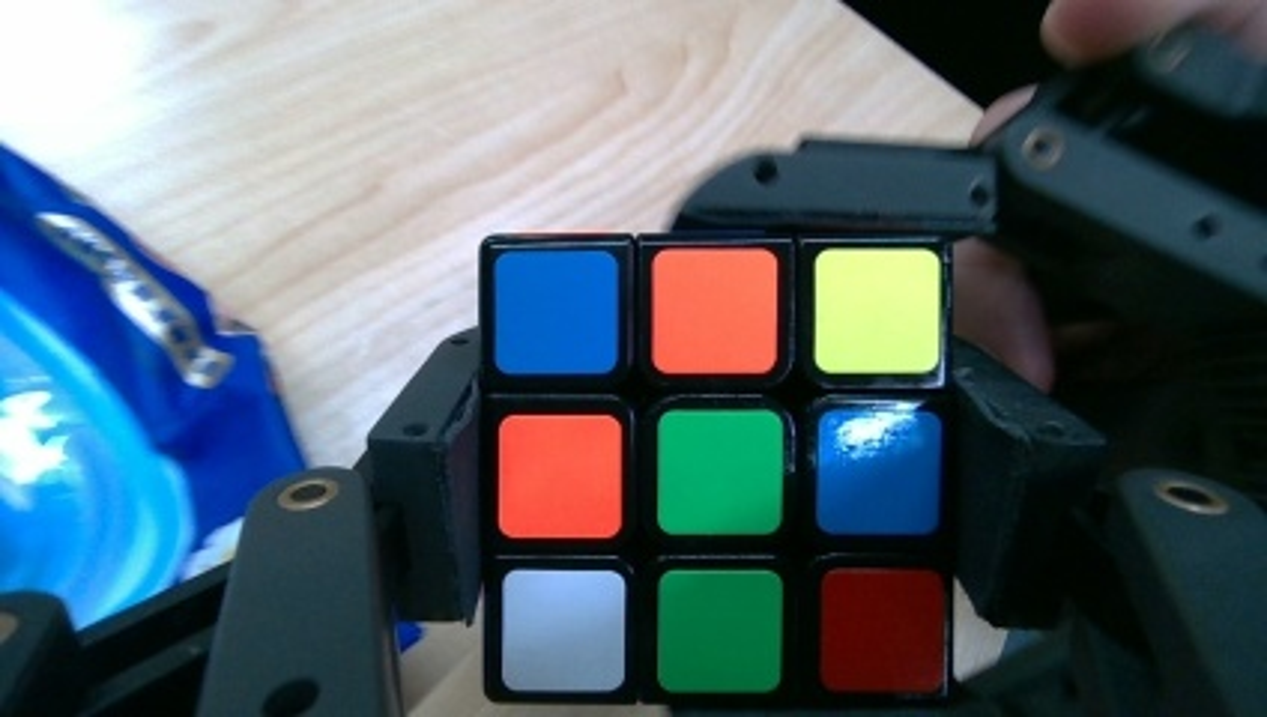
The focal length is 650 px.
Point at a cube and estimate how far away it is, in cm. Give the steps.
Position in the image: (718, 467)
Edge pixels: (482, 472), (948, 472)
Size in pixels = 948 − 482 = 466 px
Real size ≈ 5.8 cm
Depth = focal length × real size / size in pixels = 650 × 5.8 / 466 = 8.1 cm
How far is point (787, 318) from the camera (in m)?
0.082
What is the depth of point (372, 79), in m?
0.248
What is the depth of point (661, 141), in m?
0.284
